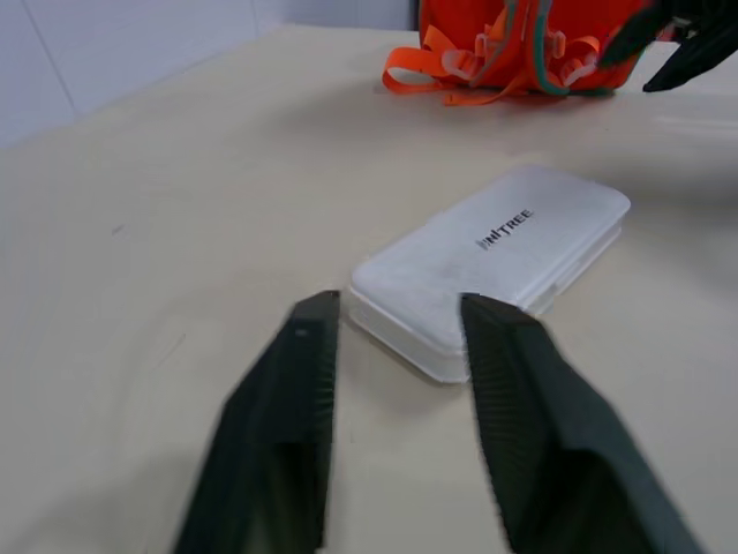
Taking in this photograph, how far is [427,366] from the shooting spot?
0.622ft

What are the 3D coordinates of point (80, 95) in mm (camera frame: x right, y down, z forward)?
(-306, -196, 477)

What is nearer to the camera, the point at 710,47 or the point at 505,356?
the point at 505,356

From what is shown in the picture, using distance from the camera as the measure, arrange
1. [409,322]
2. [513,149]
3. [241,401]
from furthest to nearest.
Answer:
[513,149]
[409,322]
[241,401]

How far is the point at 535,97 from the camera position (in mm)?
443

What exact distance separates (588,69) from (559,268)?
0.283 meters

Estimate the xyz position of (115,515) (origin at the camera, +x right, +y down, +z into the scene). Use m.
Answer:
(-0.091, 0.086, 0.162)

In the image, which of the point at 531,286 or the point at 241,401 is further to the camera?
the point at 531,286

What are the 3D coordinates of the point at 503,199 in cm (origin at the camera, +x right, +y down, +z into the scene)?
(7.6, -4.5, 25.6)

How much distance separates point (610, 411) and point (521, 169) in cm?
24.1

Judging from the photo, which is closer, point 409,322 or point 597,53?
point 409,322

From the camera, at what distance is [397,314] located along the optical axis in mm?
192

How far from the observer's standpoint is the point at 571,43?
1.327 ft

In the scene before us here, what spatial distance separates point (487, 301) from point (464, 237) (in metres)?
0.135

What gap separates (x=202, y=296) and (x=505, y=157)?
0.815 feet

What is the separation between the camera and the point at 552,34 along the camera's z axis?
40.3cm

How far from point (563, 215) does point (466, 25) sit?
0.891 feet

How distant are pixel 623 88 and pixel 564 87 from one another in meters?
0.079

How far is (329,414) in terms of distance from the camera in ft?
0.239

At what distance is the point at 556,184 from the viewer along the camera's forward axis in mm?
268

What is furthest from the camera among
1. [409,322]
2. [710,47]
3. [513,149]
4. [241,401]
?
[513,149]

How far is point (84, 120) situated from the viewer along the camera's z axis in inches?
19.10

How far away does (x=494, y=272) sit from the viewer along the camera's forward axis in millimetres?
208
